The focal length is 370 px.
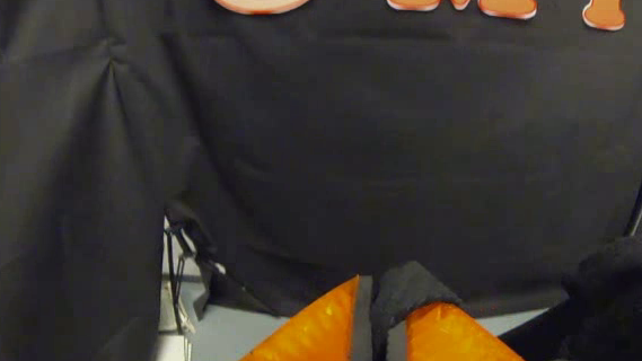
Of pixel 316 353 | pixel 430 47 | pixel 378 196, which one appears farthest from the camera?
pixel 378 196

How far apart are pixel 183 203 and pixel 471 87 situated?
71.6cm

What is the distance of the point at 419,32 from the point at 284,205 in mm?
520

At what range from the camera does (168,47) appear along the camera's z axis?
72.2 centimetres

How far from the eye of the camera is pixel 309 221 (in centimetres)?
84.3

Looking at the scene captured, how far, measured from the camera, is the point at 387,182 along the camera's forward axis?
0.770 m

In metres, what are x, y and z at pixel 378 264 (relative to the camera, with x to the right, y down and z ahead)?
(0.138, 0.246, 0.890)

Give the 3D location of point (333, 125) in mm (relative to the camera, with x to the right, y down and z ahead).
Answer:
(25, -126, 726)

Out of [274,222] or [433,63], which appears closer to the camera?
[433,63]

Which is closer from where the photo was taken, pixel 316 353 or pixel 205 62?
pixel 316 353

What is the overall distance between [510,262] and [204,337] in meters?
0.905

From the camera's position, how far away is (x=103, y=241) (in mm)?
677

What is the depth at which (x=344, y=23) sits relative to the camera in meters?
0.637

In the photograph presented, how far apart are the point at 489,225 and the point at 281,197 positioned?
1.635 ft

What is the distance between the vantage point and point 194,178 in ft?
2.759

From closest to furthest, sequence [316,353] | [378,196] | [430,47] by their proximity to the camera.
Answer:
[316,353]
[430,47]
[378,196]

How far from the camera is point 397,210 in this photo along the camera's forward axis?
31.62 inches

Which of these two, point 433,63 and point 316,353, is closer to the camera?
point 316,353

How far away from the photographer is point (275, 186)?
809 mm

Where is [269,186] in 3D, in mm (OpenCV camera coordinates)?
(-117, 18, 812)

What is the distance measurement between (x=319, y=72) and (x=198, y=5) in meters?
0.333

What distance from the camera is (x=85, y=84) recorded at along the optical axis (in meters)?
0.611

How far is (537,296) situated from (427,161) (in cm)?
67.9
